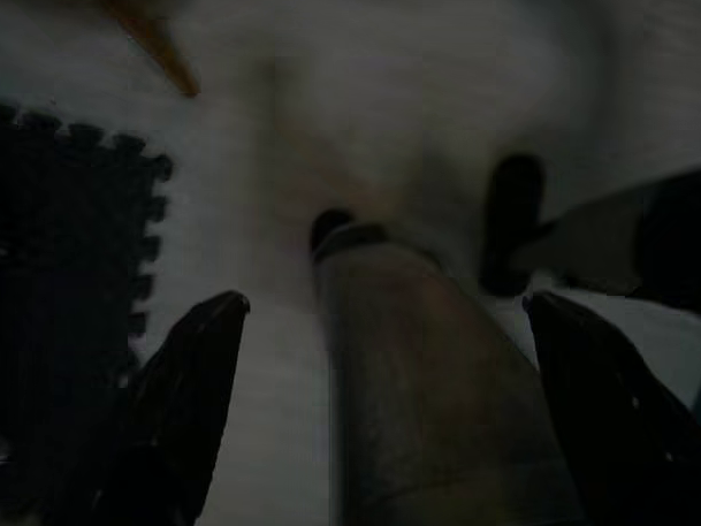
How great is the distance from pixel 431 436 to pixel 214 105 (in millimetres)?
538

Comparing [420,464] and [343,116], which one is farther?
[343,116]

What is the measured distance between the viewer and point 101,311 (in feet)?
1.836

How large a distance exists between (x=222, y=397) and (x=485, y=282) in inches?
21.24

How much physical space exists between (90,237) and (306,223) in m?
0.254

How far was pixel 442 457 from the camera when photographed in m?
0.101

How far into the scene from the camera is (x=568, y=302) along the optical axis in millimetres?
99

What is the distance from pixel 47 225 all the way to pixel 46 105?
0.452ft

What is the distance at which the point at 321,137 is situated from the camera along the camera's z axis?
0.577 meters

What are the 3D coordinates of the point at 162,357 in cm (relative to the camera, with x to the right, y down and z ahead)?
(-3.1, 1.6, 7.8)

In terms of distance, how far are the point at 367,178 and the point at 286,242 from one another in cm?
12.9

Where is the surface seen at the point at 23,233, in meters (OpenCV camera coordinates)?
(-0.380, -0.035, 0.543)

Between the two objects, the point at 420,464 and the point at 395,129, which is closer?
the point at 420,464

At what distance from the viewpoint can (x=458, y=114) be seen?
0.586 m

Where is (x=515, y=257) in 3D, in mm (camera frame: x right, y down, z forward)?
(185, -6, 525)

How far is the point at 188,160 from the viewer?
1.858 feet

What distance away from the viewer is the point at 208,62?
549 millimetres

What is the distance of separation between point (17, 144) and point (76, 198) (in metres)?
0.087

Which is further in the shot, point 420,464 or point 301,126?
point 301,126

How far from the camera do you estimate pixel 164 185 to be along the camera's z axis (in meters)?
0.561

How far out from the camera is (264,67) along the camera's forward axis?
556 mm
